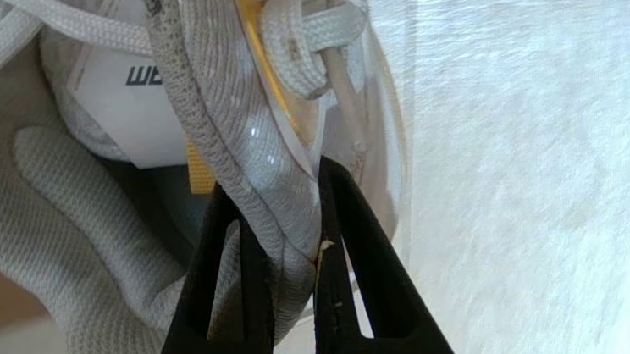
Prompt: Camera distance of point [462, 206]?
A. 56 cm B. 36 cm C. 85 cm D. 131 cm
Response: B

Prompt: What distance is point [604, 207] from the camera at?
A. 24 cm B. 37 cm C. 16 cm
Response: B

Prompt: Which one is closer up, point [509, 3] or point [621, 251]?
A. point [509, 3] B. point [621, 251]
Response: A

Prompt: What depth does the camera see point [500, 35] at?
A. 55 cm B. 32 cm
Response: B

Prompt: What's the depth of point [520, 170] in this frame?
A. 36 cm B. 16 cm
Response: A

Prompt: Give me the depth of point [433, 247].
A. 19 cm B. 37 cm
Response: B

Prompt: Between point [604, 207] and point [621, 251], what's the distance?
A. 16 cm B. 4 cm C. 8 cm
Response: B

Prompt: Point [500, 35] to point [433, 247], how far?
A. 30 cm B. 14 cm C. 20 cm D. 43 cm
Response: B

